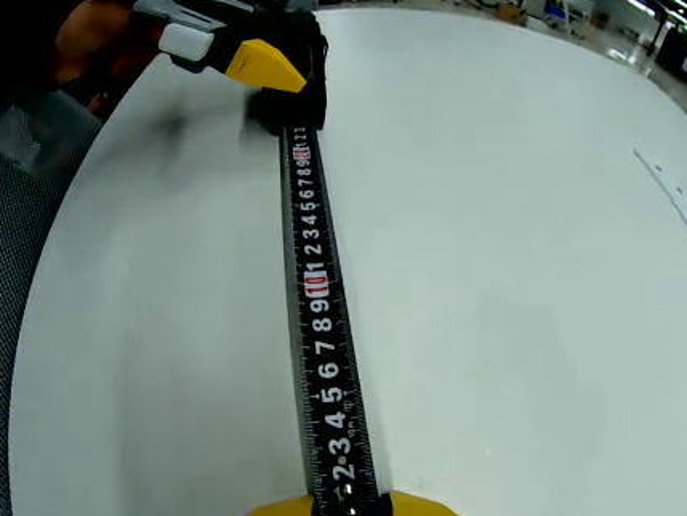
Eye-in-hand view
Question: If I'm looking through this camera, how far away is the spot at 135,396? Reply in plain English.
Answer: Maybe 13.2 cm.

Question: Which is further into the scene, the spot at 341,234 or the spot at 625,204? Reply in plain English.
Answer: Probably the spot at 625,204.

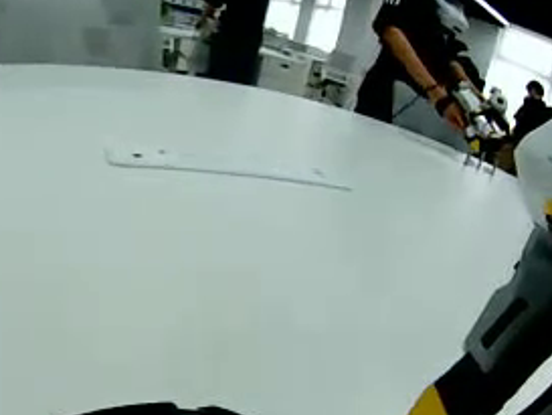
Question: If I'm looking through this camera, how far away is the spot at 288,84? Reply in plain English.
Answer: Maybe 348.8 cm.

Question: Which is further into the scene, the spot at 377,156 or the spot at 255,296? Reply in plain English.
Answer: Probably the spot at 377,156.

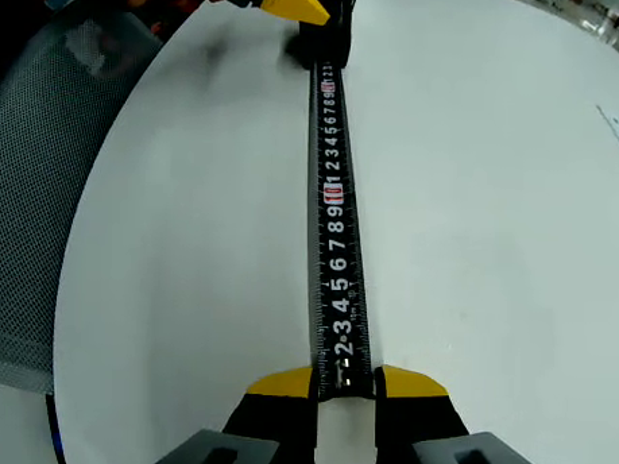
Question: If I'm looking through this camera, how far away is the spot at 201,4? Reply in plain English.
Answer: Maybe 36.3 cm.

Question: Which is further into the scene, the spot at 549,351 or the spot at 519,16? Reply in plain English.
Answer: Probably the spot at 519,16.

